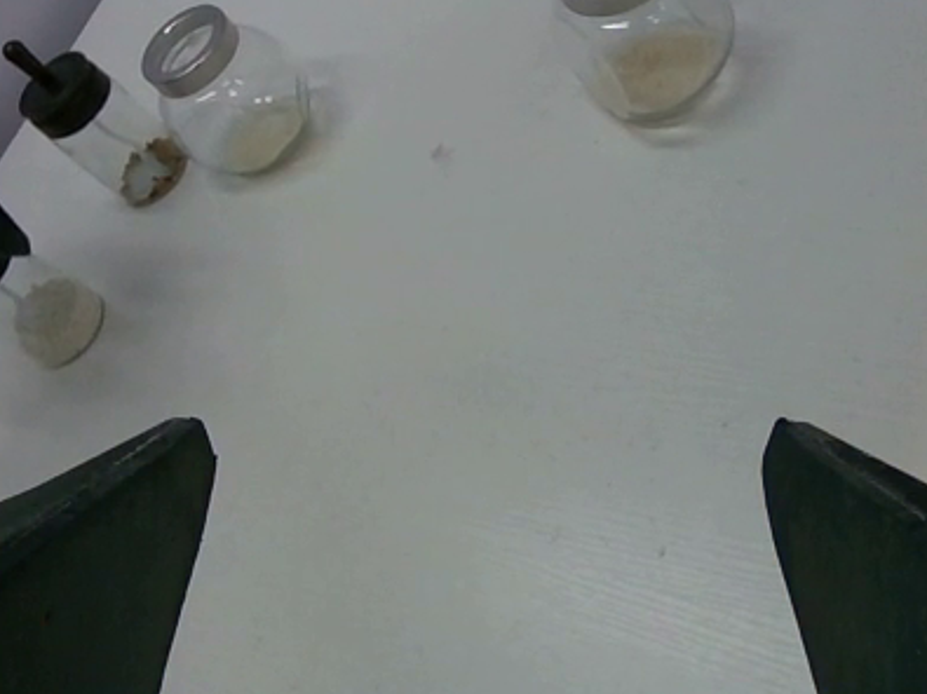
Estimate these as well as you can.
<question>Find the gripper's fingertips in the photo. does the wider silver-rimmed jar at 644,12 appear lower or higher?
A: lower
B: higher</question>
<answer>B</answer>
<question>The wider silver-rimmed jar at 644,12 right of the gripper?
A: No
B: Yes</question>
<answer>B</answer>
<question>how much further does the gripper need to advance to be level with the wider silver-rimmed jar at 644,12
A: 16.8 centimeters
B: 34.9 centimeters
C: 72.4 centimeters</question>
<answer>B</answer>
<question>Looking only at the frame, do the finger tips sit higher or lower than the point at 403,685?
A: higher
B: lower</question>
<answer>A</answer>
